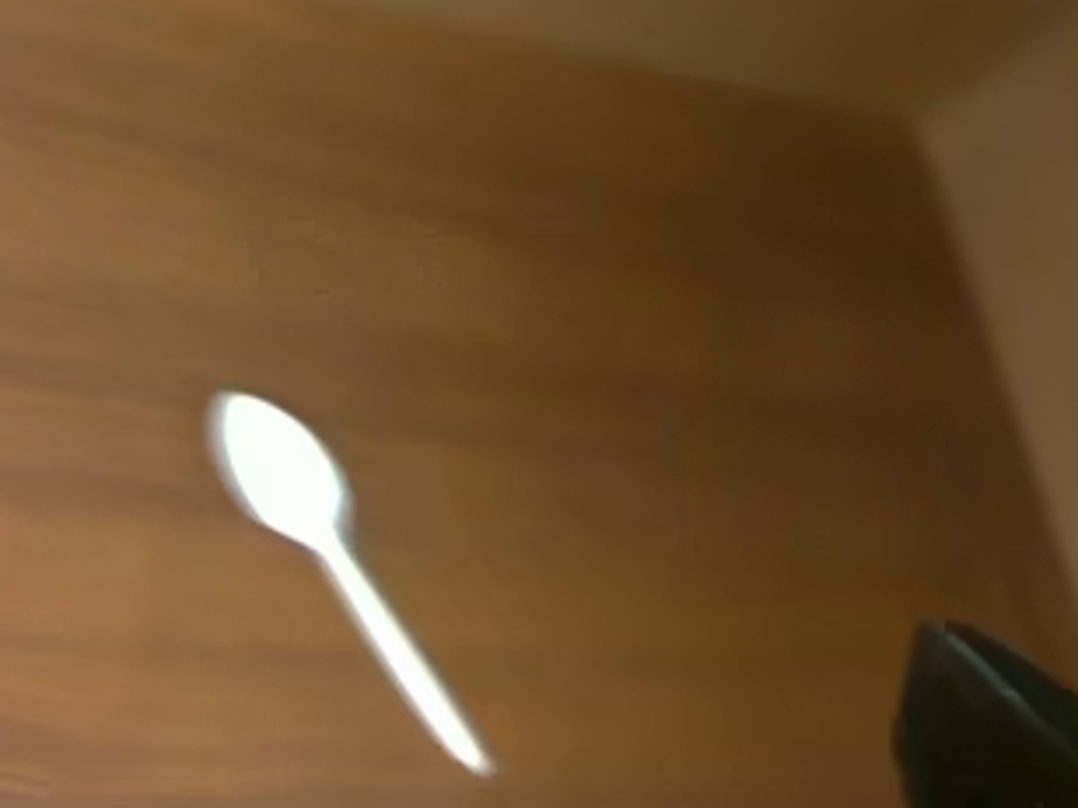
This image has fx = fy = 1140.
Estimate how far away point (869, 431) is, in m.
0.605
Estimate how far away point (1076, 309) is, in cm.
64.5
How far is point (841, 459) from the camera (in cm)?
58.8
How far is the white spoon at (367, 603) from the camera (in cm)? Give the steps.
Actual size ≈ 18.1 cm
Edge pixels: (226, 391), (478, 770)
Size in pixels = √((478 − 226)² + (770 − 391)²) = 455 px
Distance from the camera = focal length × actual size / size in pixels = 1140 × 18.1 / 455 = 45.3 cm
